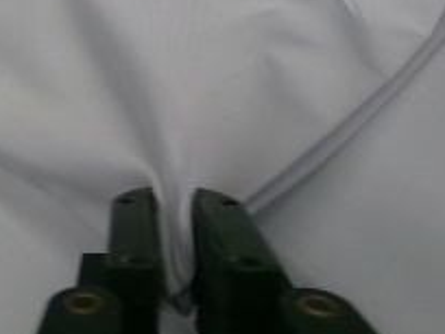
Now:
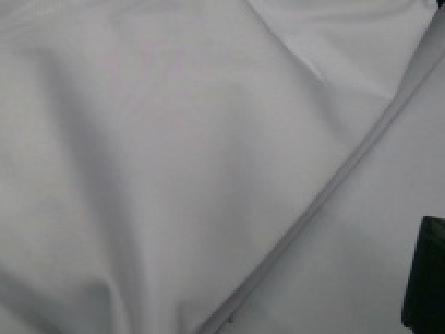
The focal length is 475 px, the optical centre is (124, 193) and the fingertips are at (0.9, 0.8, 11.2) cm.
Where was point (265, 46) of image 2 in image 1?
out of view
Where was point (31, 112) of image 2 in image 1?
[59, 35]
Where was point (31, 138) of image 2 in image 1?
[60, 61]
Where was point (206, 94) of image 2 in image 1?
[237, 24]
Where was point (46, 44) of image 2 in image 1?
out of view
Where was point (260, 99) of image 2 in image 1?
[293, 31]
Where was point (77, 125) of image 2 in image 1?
[106, 50]
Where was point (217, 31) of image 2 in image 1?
out of view
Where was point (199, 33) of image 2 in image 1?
out of view
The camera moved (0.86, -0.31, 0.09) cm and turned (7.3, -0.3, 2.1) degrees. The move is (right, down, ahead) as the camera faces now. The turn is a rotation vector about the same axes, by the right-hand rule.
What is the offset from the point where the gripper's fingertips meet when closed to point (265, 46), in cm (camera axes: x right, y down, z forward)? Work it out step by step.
In image 1: out of view, so can't triangulate
Depth by eye ≈ 16.7 cm
Right of the camera = (x - centre x) * depth / focal length = (265 - 124) * 16.7 / 475 = 5.0 cm
Down from the camera = (y - centre y) * depth / focal length = (46 - 193) * 16.7 / 475 = -5.2 cm
Offset = (right, down, depth) - fingertips = (5.0, -5.2, 16.7) - (0.9, 0.8, 11.2) = (4.1, -6.0, 5.5) cm
Between the fingers? no
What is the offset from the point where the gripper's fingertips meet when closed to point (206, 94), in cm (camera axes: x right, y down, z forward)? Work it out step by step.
In image 1: (237, 24)
Lens distortion: small
Corrected for the turn = (237, 24) rotated by (-7.3, 0.3, -2.1) degrees = (231, 86)
Shift in x = 231 - 206 = 25 px
Pixels from centre = 231 - 124 = 107 px
Depth = (focal length * move right - pixels from centre * move ahead) / shift = (475 * 0.86 - 107 * 0.09) / 25 = (408.5 - 9.63) / 25 = 398.87 / 25 = 16.0 cm
Right of the camera = (x - centre x) * depth / focal length = (206 - 124) * 16.0 / 475 = 2.8 cm
Down from the camera = (y - centre y) * depth / focal length = (94 - 193) * 16.0 / 475 = -3.3 cm
Offset = (right, down, depth) - fingertips = (2.8, -3.3, 16.0) - (0.9, 0.8, 11.2) = (1.9, -4.1, 4.8) cm
Between the fingers? no
